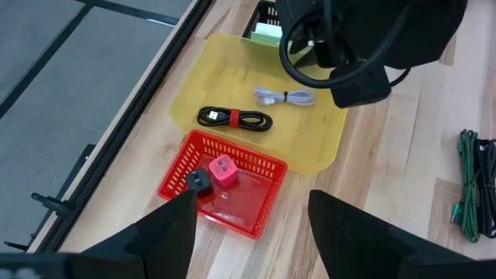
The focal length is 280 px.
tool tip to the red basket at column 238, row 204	31.4 cm
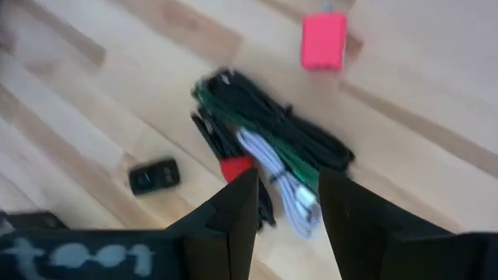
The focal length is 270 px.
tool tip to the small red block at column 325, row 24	14.4 cm
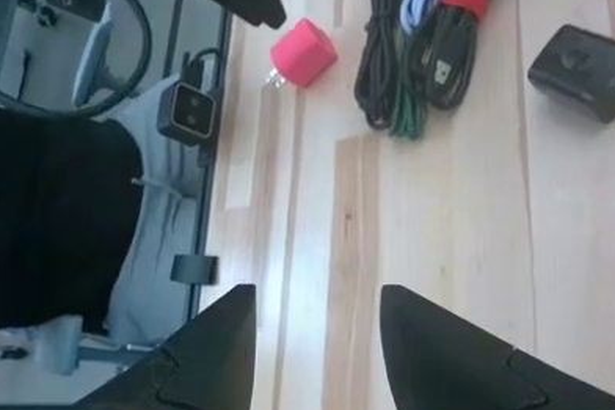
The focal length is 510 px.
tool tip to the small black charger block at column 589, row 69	20.9 cm
